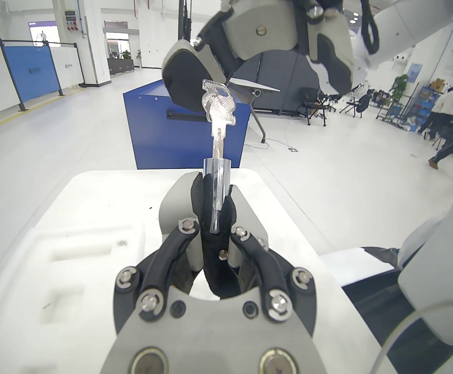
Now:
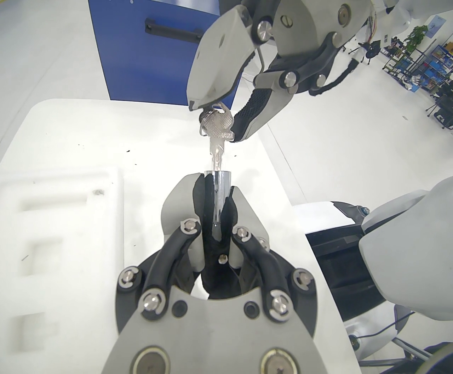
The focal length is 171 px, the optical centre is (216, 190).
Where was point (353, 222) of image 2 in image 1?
[392, 267]
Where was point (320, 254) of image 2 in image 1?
[364, 311]
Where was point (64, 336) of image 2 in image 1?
out of view
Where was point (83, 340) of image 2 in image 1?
out of view
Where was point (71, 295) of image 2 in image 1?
[85, 346]
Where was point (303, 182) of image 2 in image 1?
[327, 232]
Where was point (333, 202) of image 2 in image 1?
[364, 248]
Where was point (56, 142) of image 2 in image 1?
[90, 203]
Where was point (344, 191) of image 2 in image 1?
[375, 236]
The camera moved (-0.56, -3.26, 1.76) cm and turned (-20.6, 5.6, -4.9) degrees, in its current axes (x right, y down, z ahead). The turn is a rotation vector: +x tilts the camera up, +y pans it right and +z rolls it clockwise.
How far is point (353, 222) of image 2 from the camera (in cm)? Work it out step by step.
Same point in image 1: (392, 267)
Lens distortion: too large to triangulate
Estimated depth ≈ 74.7 cm
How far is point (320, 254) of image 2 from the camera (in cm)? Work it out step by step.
Same point in image 1: (364, 311)
Lens distortion: too large to triangulate
Estimated depth ≈ 68.9 cm
